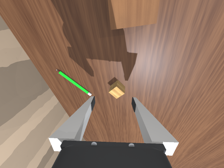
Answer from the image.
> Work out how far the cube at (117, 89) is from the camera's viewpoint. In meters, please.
0.189 meters
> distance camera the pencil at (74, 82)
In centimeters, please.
22.6 centimeters
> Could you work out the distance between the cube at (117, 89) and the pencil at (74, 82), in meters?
0.123 meters
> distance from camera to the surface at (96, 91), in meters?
0.242 meters
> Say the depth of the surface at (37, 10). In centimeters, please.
14.9 centimeters
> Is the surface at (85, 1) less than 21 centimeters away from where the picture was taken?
Yes
